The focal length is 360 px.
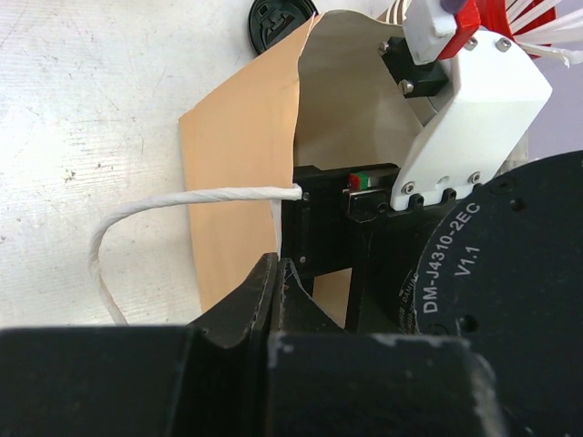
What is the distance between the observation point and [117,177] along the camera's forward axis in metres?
0.347

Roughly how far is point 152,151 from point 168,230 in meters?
0.082

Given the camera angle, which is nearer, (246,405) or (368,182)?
(246,405)

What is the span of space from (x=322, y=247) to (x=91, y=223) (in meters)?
0.269

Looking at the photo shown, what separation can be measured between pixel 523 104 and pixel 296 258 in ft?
0.342

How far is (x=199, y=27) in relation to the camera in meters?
0.381

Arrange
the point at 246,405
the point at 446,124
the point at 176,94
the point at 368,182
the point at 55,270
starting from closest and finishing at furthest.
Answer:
the point at 246,405 < the point at 446,124 < the point at 368,182 < the point at 55,270 < the point at 176,94

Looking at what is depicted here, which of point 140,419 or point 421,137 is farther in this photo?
point 421,137

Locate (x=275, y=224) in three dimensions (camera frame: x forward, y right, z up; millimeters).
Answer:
(167, -7, -1)

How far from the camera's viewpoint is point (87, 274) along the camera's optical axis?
33.6cm

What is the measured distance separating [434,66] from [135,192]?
12.07 inches

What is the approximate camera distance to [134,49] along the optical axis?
0.351 m

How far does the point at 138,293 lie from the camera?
35.8cm

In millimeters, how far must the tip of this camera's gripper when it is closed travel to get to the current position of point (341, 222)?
34

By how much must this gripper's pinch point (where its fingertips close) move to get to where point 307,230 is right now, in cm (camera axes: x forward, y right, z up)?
(0.3, 1.3, 1.4)

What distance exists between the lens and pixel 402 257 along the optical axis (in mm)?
153

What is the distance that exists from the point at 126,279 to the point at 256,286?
29.1cm

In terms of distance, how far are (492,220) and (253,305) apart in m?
0.065

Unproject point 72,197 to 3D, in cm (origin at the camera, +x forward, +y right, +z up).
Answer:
(32.9, -20.2, 2.4)

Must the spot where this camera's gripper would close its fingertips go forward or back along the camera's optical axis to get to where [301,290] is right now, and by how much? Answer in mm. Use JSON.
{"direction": "back", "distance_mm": 46}

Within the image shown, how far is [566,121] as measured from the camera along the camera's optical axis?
1.835 ft

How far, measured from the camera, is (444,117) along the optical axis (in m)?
0.126

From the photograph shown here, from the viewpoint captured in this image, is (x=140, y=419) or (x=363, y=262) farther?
(x=363, y=262)

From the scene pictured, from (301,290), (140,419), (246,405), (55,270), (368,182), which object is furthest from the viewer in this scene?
(55,270)

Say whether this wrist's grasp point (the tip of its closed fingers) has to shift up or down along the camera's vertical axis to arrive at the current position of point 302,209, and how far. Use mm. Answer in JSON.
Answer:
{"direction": "up", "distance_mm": 22}

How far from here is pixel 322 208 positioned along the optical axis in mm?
151

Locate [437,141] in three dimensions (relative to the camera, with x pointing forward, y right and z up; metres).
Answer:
(0.131, 0.054, 0.030)
